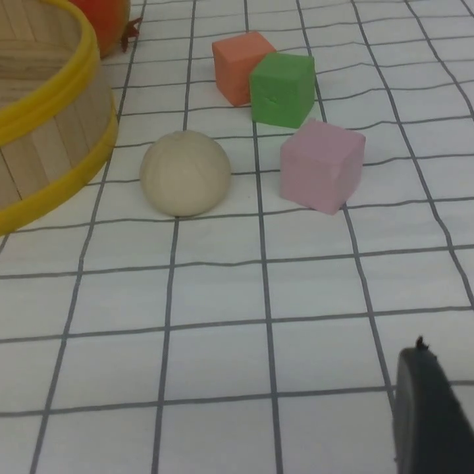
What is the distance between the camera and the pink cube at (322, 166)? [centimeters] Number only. 30.5
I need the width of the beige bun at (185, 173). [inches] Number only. 2.0
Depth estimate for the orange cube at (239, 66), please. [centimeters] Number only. 39.5
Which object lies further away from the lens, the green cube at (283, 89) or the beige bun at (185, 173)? green cube
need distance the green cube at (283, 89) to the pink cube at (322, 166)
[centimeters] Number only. 9.1
